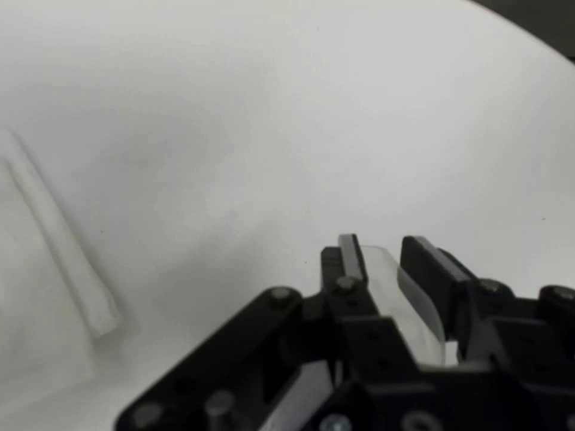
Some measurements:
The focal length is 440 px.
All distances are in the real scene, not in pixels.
<question>Quick check: how far is the point at (x=454, y=219) from the point at (x=73, y=305)? No need to be exact.</question>
<answer>Approximately 25 centimetres</answer>
<question>What is the distance between the point at (x=128, y=214) and the point at (x=544, y=167), measured point to point? No need to be exact.</question>
<answer>Approximately 28 centimetres</answer>
<question>Depth estimate for the point at (x=544, y=167), please. No need to be exact.</question>
<answer>Approximately 30 centimetres</answer>
